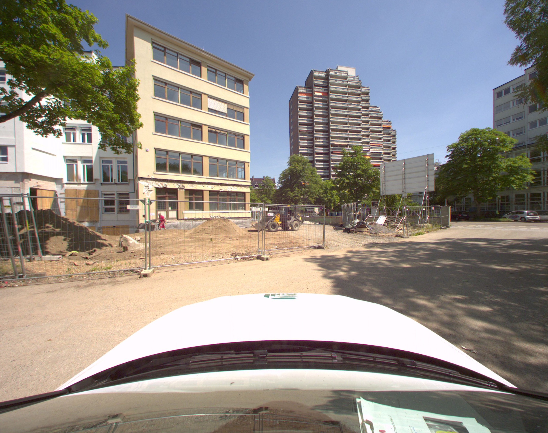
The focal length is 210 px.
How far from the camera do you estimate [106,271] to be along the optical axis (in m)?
5.62

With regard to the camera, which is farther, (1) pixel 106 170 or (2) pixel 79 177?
(1) pixel 106 170

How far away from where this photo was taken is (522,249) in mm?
7823

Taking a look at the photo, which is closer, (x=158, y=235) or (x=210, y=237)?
(x=210, y=237)

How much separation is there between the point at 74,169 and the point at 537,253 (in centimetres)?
3879

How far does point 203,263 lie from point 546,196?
165 ft

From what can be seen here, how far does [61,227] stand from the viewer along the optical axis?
9.59 meters

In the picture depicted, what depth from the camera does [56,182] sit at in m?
24.5

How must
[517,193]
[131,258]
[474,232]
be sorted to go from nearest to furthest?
[131,258], [474,232], [517,193]

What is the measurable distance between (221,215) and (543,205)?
48482 mm

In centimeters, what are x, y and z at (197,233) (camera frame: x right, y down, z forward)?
(-629, 139, 1617)

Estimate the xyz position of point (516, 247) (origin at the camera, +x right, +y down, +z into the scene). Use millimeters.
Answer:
(9747, 1310, 8373)

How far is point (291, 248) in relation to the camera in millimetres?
9172

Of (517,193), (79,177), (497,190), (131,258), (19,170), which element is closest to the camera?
(131,258)

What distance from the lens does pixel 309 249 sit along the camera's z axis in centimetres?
927

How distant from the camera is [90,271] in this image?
5.86 m

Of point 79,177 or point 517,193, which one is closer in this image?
point 79,177

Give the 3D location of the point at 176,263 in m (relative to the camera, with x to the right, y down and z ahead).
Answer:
(-2.86, 1.36, 5.82)

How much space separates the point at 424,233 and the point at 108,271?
1719 cm

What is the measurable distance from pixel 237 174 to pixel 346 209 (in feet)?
59.3

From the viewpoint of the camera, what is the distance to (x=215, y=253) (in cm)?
828

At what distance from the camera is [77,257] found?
7.69m

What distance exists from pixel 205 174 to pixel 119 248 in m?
16.9
